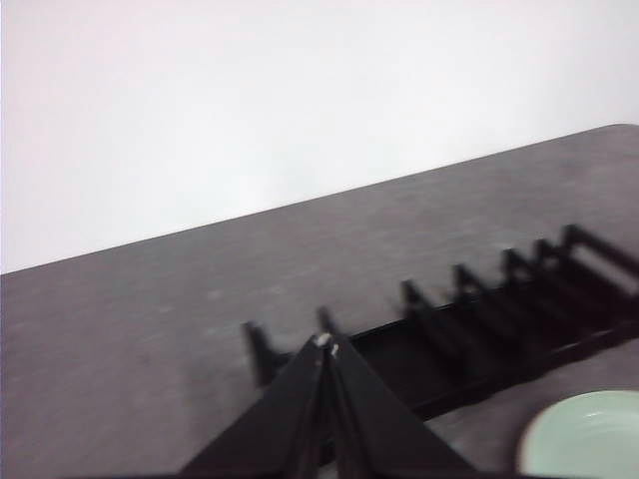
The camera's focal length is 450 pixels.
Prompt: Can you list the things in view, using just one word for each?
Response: rack, dish, gripper, surface

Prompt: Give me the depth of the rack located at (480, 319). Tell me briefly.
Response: That's 50.4 cm.

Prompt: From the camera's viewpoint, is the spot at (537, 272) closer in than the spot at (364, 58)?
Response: Yes.

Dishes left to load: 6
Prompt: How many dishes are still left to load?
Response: 6 dishes

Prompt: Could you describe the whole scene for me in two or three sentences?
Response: A dark grey, slightly mottled surface stretches across the view, with a bright, plain white area behind it. A black rack with a row of upright dividers stands on it, and a pale green round dish is partly visible at the lower right. Dark, pointed gripper fingers reach in from the bottom edge, and the picture is rather blurry.

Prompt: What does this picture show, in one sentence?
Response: A black slotted rack and a pale green dish sit on a dark grey surface in front of a plain white background.

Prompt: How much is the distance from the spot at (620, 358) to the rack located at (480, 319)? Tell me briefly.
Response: Roughly 13.8 cm in a straight line.

